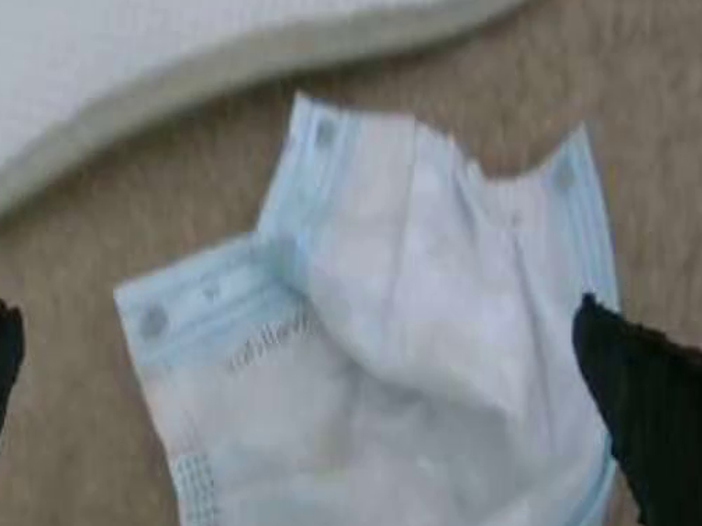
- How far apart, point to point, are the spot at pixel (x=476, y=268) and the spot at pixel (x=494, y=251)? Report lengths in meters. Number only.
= 0.006
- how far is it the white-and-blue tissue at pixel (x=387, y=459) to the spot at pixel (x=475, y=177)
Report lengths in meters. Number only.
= 0.060
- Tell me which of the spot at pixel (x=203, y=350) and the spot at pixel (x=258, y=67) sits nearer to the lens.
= spot at pixel (x=203, y=350)
